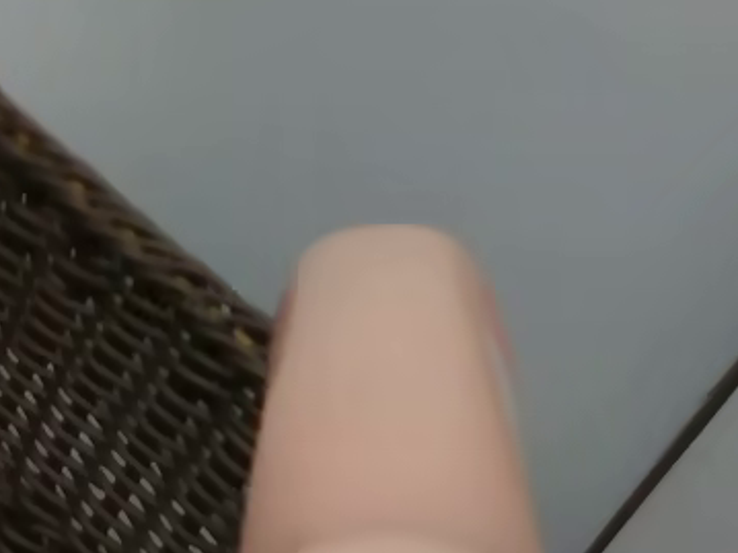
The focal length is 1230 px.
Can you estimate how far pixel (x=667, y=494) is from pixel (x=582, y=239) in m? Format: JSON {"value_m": 0.060}
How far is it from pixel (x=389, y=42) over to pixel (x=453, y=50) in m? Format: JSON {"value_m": 0.018}
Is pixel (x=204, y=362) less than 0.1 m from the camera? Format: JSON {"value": false}
